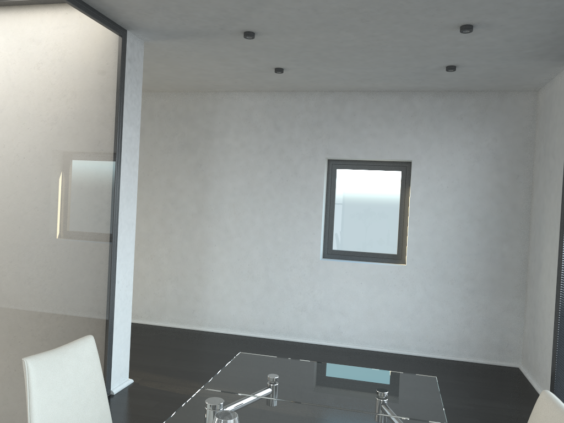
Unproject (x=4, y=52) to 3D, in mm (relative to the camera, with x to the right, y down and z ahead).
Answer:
(-1427, -816, 2508)

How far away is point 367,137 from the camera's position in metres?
5.13

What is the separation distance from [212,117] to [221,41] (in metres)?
1.84

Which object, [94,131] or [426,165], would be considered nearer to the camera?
[94,131]

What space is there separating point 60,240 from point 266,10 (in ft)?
6.33

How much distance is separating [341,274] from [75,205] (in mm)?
2936

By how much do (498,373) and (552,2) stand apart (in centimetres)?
329

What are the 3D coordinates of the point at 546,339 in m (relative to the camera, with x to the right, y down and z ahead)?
(2.21, 1.07, 4.09)

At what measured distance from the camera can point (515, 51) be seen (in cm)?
362

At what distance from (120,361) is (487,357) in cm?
349

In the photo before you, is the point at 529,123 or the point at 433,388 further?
the point at 529,123

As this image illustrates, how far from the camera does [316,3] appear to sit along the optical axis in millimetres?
2943

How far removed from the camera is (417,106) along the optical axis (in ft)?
16.4

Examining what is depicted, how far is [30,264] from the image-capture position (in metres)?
2.77

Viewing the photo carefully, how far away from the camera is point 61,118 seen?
296 cm

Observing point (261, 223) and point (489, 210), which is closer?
point (489, 210)

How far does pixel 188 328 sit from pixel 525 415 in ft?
11.4

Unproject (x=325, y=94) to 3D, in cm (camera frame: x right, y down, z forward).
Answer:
(47, -125, 522)

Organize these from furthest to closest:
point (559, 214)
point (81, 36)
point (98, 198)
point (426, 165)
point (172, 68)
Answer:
point (426, 165) → point (172, 68) → point (559, 214) → point (98, 198) → point (81, 36)

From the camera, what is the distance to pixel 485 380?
4.37 m

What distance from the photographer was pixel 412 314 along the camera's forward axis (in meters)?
5.03

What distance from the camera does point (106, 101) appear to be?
3400mm

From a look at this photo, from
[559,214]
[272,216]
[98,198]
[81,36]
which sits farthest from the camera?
[272,216]
